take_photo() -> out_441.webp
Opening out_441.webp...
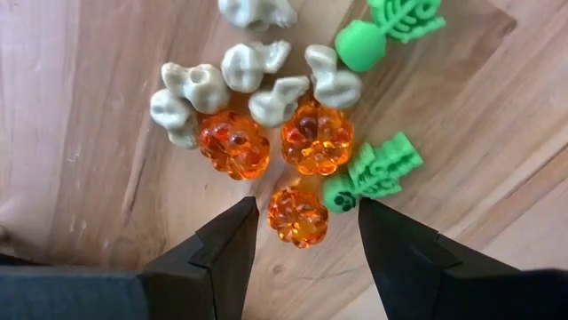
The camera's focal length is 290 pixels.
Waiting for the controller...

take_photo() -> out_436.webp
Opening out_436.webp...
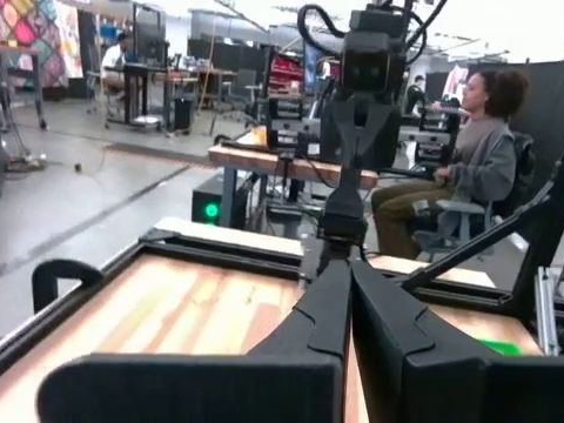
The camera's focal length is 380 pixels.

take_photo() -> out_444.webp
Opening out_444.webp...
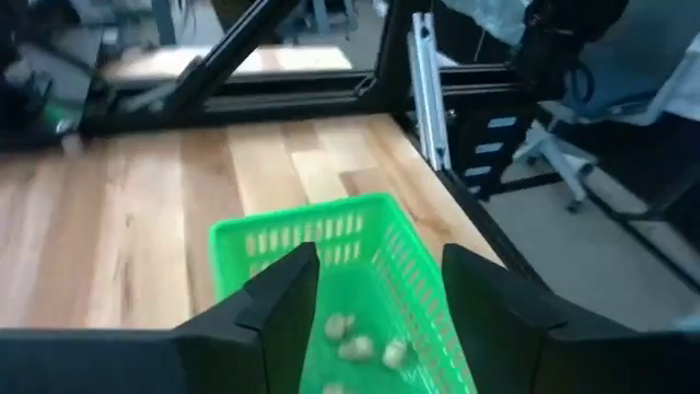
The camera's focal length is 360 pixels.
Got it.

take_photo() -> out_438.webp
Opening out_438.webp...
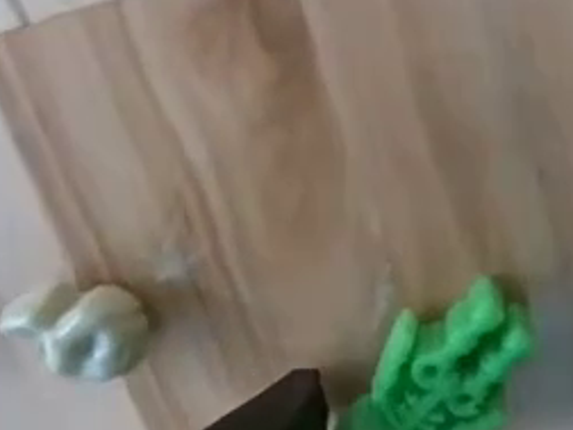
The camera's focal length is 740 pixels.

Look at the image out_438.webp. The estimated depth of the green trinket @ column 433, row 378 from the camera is 97mm.
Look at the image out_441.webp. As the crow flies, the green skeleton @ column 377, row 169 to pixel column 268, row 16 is 58mm.
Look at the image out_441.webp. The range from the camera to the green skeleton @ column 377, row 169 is 96mm.
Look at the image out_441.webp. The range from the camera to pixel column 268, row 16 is 77mm.
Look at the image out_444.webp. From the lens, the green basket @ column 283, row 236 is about 218mm away.
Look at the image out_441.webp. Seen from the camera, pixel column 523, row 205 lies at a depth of 113mm.
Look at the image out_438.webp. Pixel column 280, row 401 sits 91mm from the camera.
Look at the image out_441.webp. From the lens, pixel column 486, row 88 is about 89mm away.
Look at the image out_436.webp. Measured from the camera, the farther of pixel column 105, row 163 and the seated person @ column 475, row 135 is pixel column 105, row 163.
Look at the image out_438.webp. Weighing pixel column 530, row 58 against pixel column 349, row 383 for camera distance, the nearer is pixel column 530, row 58.
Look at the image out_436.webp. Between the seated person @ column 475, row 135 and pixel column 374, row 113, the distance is 1830mm.
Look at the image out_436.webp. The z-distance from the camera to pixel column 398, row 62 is 349mm.
